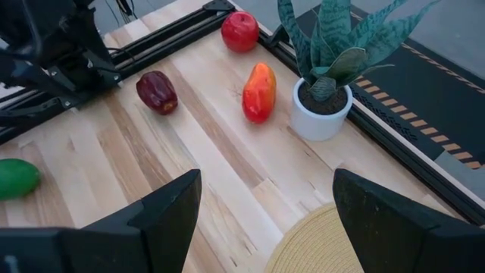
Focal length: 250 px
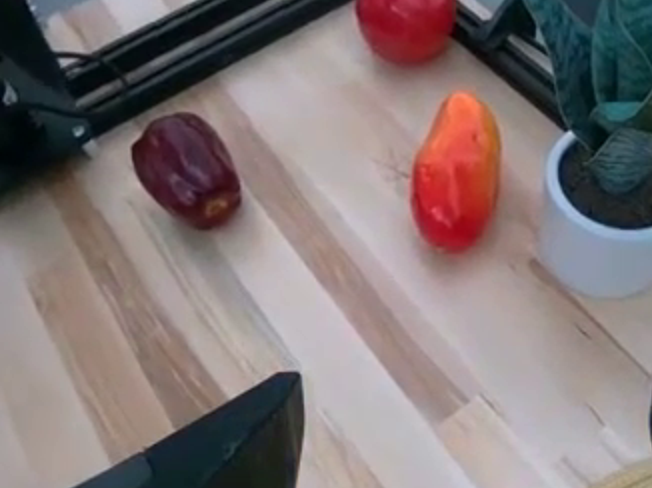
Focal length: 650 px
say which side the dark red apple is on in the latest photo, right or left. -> Left.
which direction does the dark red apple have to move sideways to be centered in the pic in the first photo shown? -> Right.
